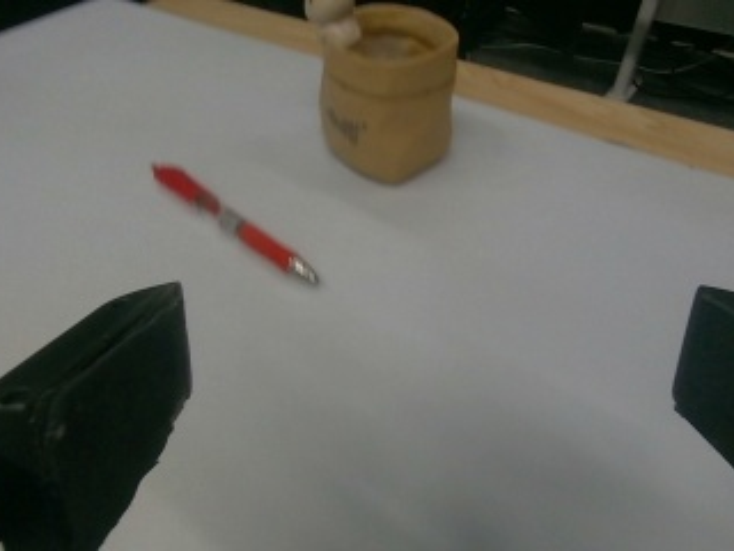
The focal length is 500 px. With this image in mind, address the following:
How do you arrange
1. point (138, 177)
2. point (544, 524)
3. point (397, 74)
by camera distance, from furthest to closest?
point (138, 177) → point (397, 74) → point (544, 524)

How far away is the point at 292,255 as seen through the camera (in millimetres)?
259

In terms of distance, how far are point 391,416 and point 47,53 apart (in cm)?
47.4

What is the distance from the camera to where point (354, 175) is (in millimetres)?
317

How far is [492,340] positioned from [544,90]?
0.940 ft

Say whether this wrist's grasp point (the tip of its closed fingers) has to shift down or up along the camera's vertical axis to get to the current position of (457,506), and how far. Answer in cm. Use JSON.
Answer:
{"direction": "down", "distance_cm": 7.8}

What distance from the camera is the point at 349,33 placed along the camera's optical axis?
10.61 inches

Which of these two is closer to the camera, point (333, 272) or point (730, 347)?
point (730, 347)

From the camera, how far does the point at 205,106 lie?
0.383 m

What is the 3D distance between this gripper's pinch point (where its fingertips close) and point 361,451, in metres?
0.106

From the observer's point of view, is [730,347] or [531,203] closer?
[730,347]

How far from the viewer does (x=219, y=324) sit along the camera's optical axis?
0.242 metres

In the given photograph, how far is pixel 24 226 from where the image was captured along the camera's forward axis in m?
0.298

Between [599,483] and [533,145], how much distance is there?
224 mm

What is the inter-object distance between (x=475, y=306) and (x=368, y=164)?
0.366 feet

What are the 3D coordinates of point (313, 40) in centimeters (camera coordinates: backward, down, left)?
(-50.4, -23.8, 5.4)

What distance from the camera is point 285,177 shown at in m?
0.318

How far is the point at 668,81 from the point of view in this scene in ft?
5.445

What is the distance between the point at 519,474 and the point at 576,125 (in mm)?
297

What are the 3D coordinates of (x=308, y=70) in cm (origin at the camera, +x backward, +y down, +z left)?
(-41.8, -17.2, 4.8)

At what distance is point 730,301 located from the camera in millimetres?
77

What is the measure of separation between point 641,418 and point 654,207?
141mm

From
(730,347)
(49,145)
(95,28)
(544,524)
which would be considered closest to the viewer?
(730,347)

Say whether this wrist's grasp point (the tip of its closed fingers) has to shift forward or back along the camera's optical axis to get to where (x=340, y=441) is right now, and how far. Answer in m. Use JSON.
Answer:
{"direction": "forward", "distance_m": 0.087}

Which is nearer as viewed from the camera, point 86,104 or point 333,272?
point 333,272

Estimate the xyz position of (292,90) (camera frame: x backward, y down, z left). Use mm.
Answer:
(-395, -146, 58)

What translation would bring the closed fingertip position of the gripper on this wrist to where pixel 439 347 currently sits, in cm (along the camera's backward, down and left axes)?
(-11.5, 2.6, -2.1)
